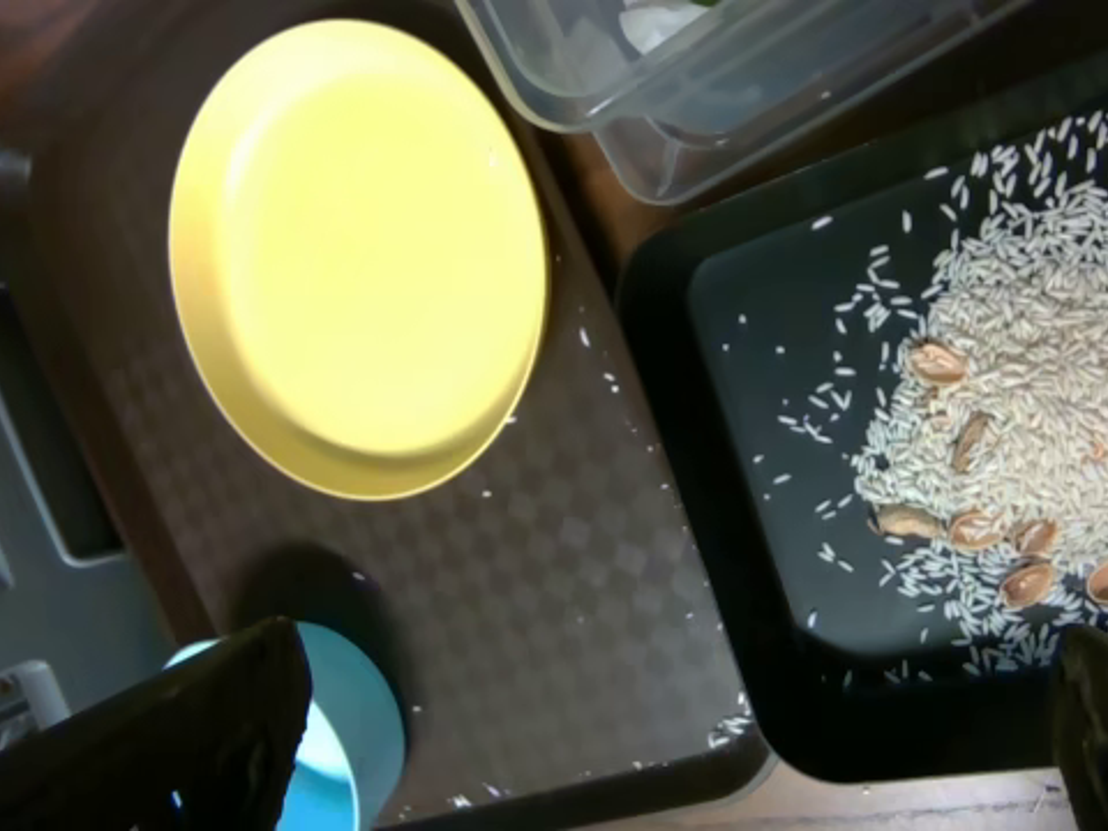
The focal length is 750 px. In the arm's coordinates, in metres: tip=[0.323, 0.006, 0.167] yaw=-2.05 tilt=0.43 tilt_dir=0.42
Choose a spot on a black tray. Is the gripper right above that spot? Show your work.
Black tray: pixel (737, 264)
Where the gripper would land: (841, 436)
Gap right in the image ~ -0.038 m
Gap up in the image ~ 0.057 m
Image right, in the arm's axes = (cos(yaw), sin(yaw)) = (cos(-2.05), sin(-2.05)) = (-0.461, -0.887)
Image up, in the arm's axes = (-sin(yaw), cos(yaw)) = (0.887, -0.461)
Move = gap right * image right + gap up * image up = -0.038 * (-0.461, -0.887) + 0.057 * (0.887, -0.461) = (0.068, 0.007) m
Goal = tip + move = (0.323, 0.006) + (0.068, 0.007) = (0.391, 0.013) m
Length of the move = sqrt(0.068**2 + 0.007**2) = 0.068 m
Lined up (within 0.02 m)? 0.068 >= 0.02, so no
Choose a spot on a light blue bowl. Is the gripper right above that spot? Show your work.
Light blue bowl: pixel (354, 742)
Where the gripper would land: (841, 436)
Gap right in the image ~ -0.187 m
Gap up in the image ~ -0.138 m
Image right, in the arm's axes = (cos(yaw), sin(yaw)) = (cos(-2.05), sin(-2.05)) = (-0.461, -0.887)
Image up, in the arm's axes = (-sin(yaw), cos(yaw)) = (0.887, -0.461)
Move = gap right * image right + gap up * image up = -0.187 * (-0.461, -0.887) + (-0.138) * (0.887, -0.461) = (-0.036, 0.229) m
Goal = tip + move = (0.323, 0.006) + (-0.036, 0.229) = (0.287, 0.235) m
Length of the move = sqrt((-0.036)**2 + 0.229**2) = 0.232 m
Lined up (within 0.02 m)? 0.232 >= 0.02, so no
